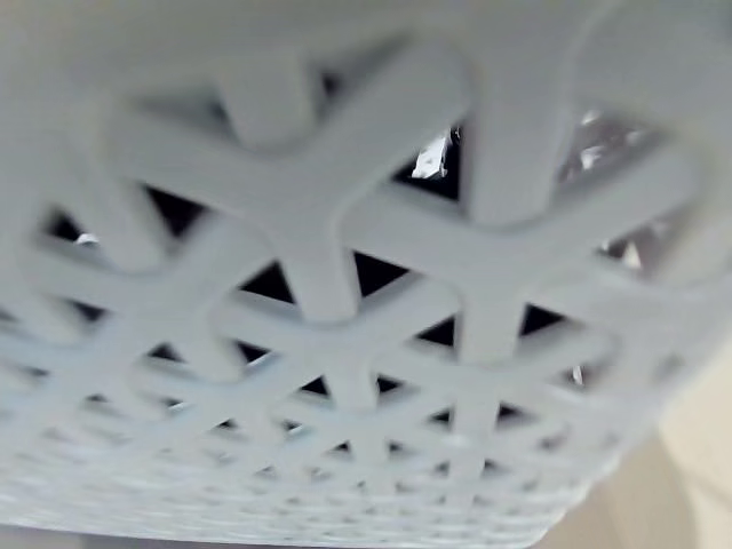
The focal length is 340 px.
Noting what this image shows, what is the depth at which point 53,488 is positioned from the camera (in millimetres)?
131

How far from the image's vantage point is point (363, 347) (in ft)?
0.176

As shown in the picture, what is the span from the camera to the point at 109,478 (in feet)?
0.413

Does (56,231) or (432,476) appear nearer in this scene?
(56,231)

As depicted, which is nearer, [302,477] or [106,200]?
[106,200]

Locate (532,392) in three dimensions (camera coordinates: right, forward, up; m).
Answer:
(0.033, 0.065, -0.020)

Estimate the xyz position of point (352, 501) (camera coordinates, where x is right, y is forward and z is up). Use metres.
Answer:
(-0.001, 0.117, -0.073)

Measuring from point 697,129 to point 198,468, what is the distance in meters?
0.116

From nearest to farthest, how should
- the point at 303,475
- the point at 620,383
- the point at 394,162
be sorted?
the point at 394,162 < the point at 620,383 < the point at 303,475

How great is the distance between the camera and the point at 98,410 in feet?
0.266

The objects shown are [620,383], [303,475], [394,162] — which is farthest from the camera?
[303,475]

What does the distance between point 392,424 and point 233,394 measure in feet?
0.111

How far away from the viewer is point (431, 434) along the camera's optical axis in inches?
2.99

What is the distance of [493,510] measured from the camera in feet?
0.400

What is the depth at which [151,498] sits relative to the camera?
0.129 metres

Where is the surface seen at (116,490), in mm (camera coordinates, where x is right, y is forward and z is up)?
(-91, 129, -77)

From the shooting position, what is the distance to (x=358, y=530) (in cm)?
14.2

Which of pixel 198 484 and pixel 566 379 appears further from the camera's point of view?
pixel 198 484

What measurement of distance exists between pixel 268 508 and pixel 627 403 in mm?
113

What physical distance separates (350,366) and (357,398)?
0.012 m

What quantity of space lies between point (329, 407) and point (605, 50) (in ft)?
0.225

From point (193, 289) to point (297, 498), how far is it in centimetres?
9.0

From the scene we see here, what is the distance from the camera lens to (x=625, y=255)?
5.5 cm
